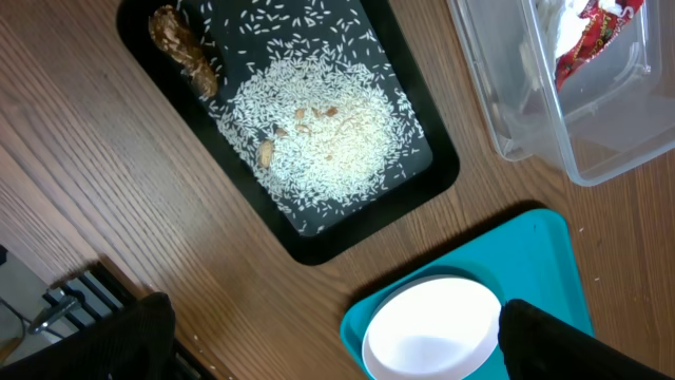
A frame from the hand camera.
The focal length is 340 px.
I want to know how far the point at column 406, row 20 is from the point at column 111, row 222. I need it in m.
Somewhere around 0.335 m.
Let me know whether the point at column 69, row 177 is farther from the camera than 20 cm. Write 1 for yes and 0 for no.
1
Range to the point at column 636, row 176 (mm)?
417 mm from the camera.
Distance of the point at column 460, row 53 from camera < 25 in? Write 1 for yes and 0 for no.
1
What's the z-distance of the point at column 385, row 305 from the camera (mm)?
I'd estimate 403 mm.
